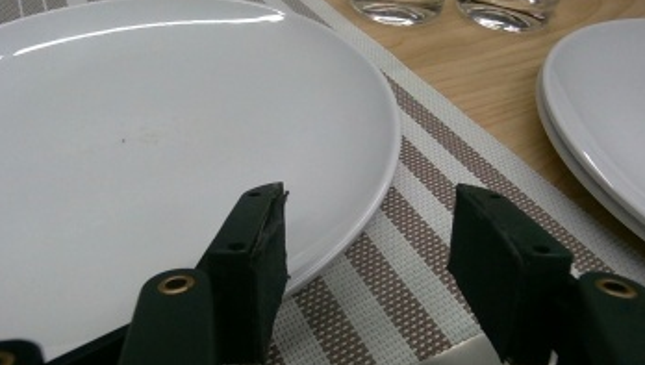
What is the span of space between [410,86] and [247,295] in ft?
0.550

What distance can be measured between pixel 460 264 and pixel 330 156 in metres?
0.079

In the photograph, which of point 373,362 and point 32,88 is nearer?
point 373,362

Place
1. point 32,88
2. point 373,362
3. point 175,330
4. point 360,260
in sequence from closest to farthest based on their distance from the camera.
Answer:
point 175,330
point 373,362
point 360,260
point 32,88

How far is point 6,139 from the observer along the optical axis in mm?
160

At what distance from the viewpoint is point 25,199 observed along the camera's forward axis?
0.464ft

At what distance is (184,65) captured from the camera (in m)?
0.202

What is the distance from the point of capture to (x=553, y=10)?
25.4 centimetres

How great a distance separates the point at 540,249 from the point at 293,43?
17.0cm

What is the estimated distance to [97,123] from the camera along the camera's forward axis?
17.1cm

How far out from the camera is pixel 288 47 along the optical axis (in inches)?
8.18

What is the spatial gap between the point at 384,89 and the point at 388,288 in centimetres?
8.6

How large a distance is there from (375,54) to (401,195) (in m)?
0.107

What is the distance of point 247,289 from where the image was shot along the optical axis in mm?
68

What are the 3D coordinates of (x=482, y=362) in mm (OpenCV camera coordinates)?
(42, 48, 104)

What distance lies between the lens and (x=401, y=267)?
0.135 meters

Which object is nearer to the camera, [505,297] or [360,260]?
[505,297]

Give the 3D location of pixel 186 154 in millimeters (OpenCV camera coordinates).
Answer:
(-54, -11, 161)

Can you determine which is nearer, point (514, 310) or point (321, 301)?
point (514, 310)

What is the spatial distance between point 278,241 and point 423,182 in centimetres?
9.3

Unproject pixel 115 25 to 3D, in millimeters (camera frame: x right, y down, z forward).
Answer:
(-107, -81, 211)

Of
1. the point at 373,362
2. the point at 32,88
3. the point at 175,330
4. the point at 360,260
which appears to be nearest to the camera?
the point at 175,330

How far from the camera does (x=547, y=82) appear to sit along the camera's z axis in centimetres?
17.4
